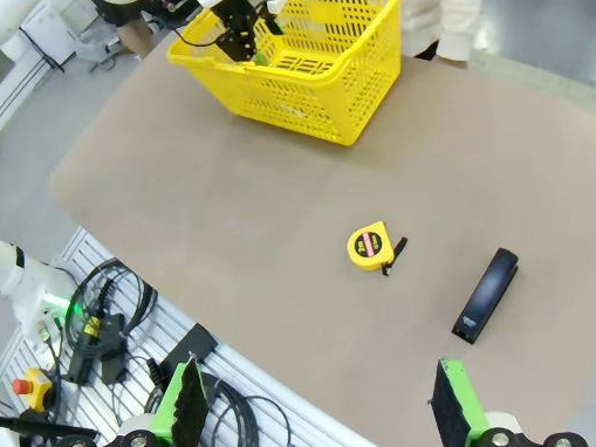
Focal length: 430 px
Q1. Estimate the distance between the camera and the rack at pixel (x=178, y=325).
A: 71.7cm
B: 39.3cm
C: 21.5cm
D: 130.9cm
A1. A

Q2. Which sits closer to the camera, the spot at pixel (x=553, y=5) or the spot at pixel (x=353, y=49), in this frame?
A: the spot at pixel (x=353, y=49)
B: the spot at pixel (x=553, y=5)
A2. A

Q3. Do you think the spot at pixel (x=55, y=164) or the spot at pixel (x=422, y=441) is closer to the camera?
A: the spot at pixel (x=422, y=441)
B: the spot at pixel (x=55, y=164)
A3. A

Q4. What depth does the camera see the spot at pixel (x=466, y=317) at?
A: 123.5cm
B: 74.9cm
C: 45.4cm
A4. C

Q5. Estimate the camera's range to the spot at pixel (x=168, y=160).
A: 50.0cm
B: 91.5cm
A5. B

